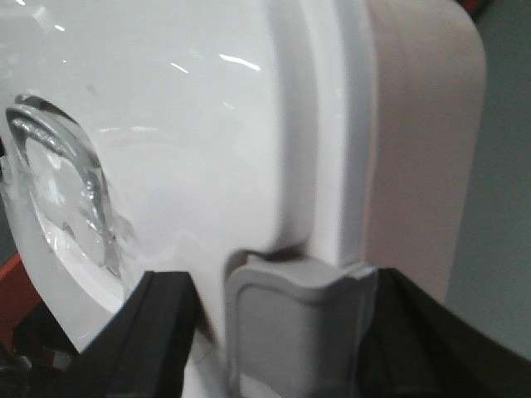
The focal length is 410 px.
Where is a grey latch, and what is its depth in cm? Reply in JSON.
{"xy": [299, 314], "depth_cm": 8.1}
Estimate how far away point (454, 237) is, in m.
0.13
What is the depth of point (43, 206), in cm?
20.6
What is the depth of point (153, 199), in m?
0.12
